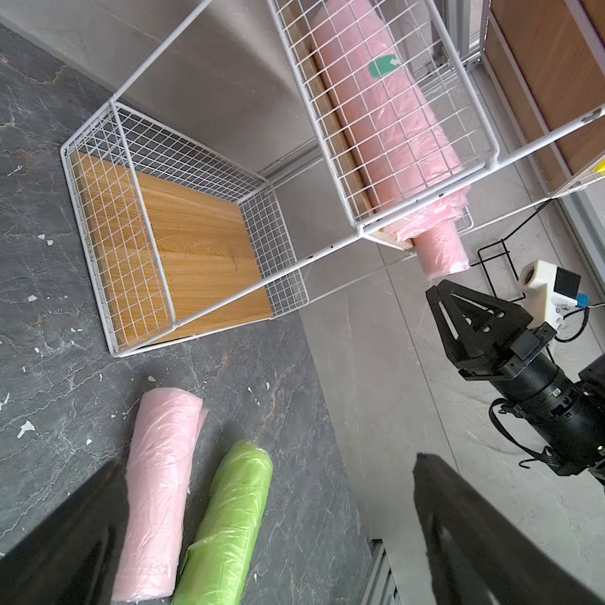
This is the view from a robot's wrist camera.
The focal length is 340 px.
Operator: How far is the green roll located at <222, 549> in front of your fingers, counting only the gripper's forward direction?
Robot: Around 100 mm forward.
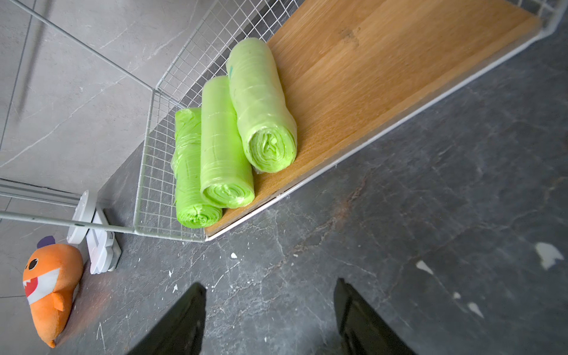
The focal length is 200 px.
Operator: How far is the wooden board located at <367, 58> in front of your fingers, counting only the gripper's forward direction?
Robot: Around 120 mm forward.
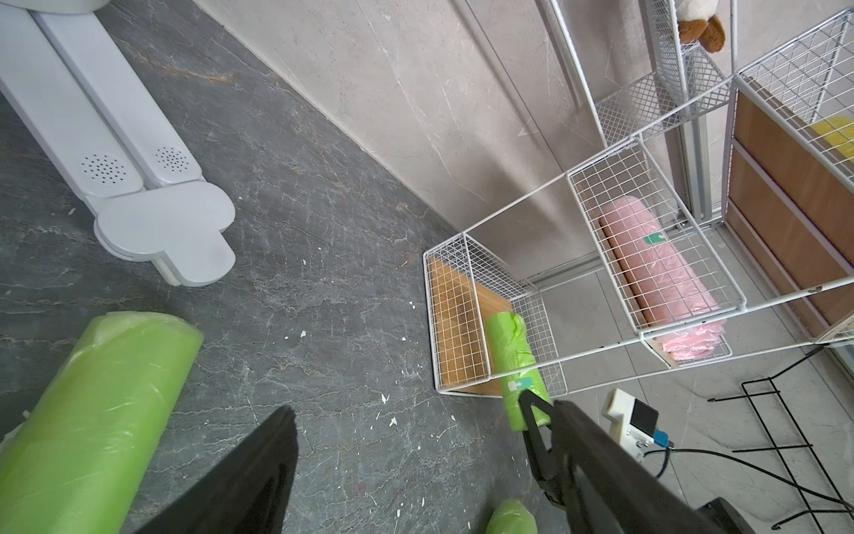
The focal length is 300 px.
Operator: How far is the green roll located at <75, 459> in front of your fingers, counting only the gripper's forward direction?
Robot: Around 18 mm forward.
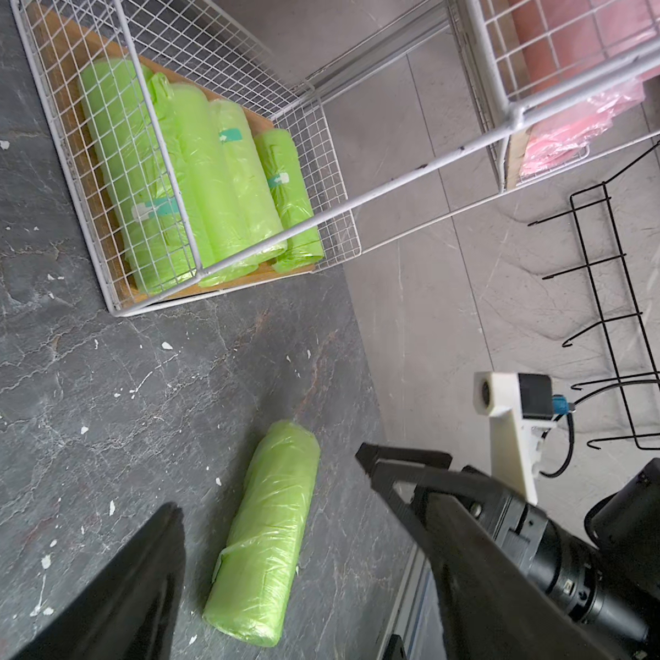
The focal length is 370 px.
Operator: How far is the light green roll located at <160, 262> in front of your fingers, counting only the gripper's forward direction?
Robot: Around 153 mm forward.
